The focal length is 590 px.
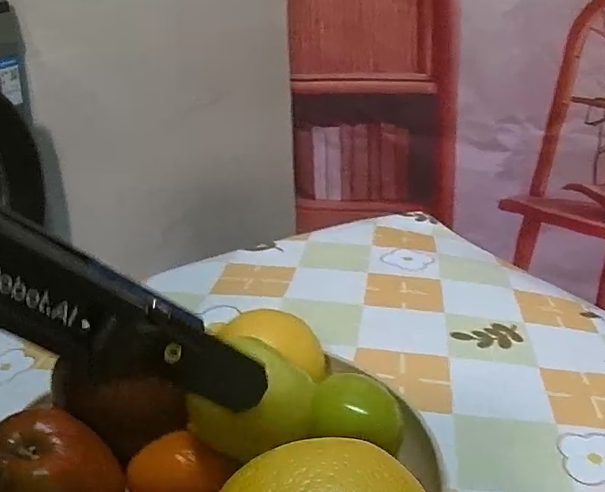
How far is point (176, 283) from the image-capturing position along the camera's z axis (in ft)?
1.447

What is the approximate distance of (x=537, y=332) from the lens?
365 millimetres

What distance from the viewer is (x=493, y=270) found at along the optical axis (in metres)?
0.458

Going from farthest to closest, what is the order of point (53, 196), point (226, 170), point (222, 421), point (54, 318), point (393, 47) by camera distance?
1. point (53, 196)
2. point (226, 170)
3. point (393, 47)
4. point (222, 421)
5. point (54, 318)

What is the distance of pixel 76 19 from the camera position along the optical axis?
3.567 ft

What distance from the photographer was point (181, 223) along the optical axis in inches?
47.45

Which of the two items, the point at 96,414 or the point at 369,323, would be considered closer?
the point at 96,414

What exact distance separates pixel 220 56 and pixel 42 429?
0.974m

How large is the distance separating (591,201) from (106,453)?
703mm

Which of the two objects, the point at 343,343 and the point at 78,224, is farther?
the point at 78,224

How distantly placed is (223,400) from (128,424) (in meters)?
0.076

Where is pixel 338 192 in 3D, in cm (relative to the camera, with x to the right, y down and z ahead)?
(4.7, -7.2, 78.7)

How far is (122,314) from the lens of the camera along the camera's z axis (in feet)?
0.416

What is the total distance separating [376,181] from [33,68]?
0.824 metres

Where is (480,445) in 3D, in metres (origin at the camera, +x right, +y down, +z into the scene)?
(0.087, 0.093, 0.262)

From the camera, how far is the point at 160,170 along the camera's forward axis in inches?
46.14

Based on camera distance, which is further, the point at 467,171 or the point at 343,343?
the point at 467,171

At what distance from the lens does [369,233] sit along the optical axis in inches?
20.90

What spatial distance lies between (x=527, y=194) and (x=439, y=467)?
1.967 ft

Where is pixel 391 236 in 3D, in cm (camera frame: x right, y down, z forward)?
(7.9, -1.0, 52.6)

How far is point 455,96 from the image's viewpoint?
27.88 inches

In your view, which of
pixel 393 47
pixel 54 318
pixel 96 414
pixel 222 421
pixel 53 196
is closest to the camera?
pixel 54 318

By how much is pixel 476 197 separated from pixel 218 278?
0.431m
